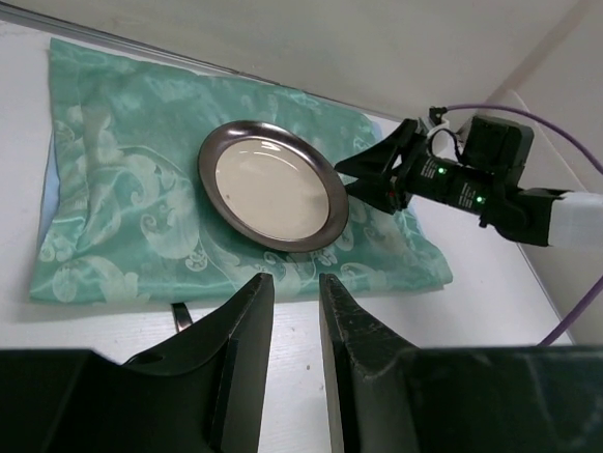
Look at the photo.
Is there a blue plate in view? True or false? false
